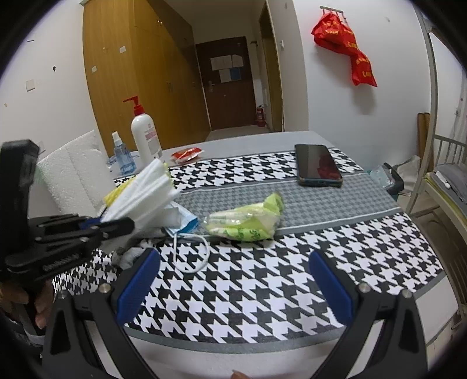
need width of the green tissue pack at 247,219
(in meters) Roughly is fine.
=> 0.04 m
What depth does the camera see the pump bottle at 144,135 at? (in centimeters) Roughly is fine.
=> 37 cm
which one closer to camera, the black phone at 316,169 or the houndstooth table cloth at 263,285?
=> the houndstooth table cloth
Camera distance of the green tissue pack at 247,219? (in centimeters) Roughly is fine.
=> 18 cm
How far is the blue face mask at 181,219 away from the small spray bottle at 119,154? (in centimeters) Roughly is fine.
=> 36 cm
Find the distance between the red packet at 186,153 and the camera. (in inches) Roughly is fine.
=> 16 in
